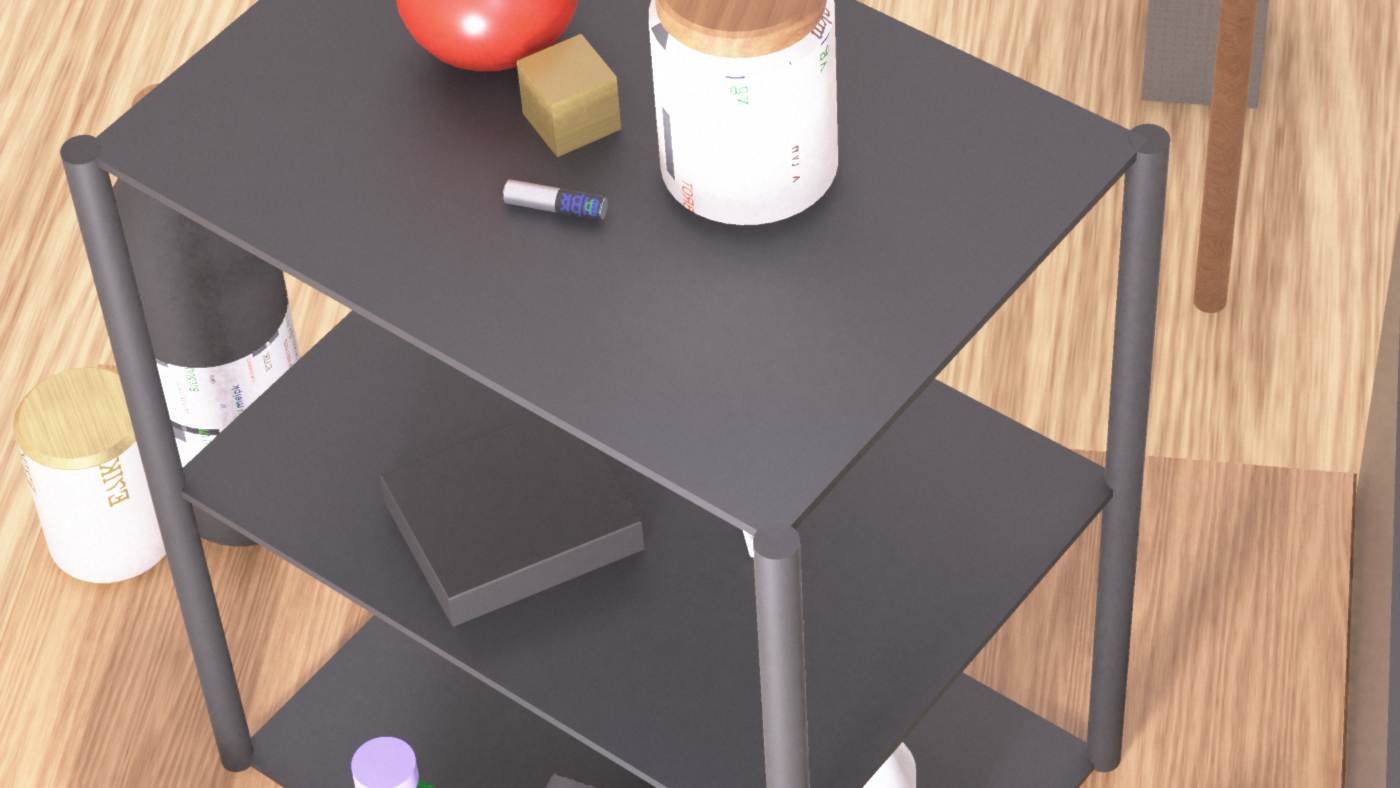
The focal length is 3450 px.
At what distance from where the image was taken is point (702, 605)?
1.63 m

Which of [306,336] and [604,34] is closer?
[604,34]

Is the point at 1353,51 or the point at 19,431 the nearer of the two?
the point at 19,431

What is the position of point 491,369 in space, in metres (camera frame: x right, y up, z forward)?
(-0.086, 0.010, 1.427)

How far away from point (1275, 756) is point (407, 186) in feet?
2.05

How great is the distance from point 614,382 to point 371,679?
1.735ft

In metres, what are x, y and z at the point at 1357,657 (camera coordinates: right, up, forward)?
(0.354, -0.142, 1.857)

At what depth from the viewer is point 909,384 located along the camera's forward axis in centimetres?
141.1

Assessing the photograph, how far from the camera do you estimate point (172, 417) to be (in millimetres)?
1898

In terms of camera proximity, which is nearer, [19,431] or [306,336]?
[19,431]

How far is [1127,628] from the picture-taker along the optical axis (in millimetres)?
1753

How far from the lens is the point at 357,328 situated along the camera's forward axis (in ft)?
5.77

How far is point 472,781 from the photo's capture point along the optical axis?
185.4 centimetres

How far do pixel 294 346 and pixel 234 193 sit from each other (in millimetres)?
408

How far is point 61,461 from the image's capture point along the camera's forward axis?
1879 mm

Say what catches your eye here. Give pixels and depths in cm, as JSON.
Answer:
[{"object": "box", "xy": [510, 516], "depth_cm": 164.6}, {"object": "battery", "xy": [555, 199], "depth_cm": 147.7}]

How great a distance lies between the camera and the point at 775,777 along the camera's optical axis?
4.829 feet

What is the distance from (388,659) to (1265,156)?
1342 millimetres
